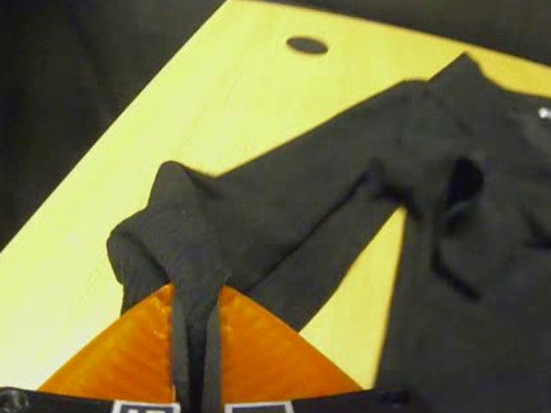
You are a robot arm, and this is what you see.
* **farther from lens, the yellow tabletop at (202, 121) or the surface at (8, 38):** surface at (8, 38)
* **Euclidean the surface at (28, 251)–the yellow tabletop at (202, 121) (millimetres):** 174
* **line length the surface at (75, 374) to the surface at (8, 38) (millimetres):** 662
